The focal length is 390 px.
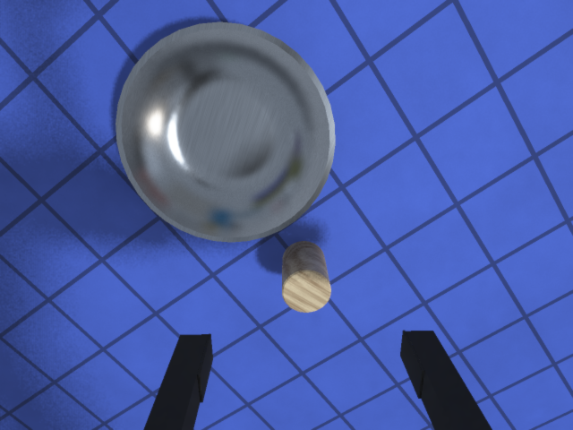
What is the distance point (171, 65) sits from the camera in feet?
0.682

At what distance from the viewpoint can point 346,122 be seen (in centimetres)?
23.4

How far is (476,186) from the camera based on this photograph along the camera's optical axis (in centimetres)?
24.8

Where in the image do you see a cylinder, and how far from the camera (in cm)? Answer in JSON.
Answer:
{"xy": [304, 277], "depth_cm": 22.5}

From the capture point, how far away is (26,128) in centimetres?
23.5

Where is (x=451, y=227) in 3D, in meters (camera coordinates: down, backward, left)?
(0.008, -0.258, -0.108)

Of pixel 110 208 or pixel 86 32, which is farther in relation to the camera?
pixel 110 208

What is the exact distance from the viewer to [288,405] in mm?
313

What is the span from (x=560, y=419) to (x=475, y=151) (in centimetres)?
24.4

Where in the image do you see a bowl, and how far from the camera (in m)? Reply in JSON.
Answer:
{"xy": [225, 132], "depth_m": 0.232}

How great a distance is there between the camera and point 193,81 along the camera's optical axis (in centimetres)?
21.9

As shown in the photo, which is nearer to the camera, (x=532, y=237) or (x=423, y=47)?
(x=423, y=47)

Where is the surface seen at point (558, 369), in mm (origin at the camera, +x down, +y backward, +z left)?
(118, -301, -208)

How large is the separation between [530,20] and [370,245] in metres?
0.156

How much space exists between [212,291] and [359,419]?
0.163m

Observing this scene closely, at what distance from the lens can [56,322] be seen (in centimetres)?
28.4

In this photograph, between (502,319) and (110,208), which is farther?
(502,319)

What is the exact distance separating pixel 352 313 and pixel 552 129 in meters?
0.172

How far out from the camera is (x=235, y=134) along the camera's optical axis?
0.762ft
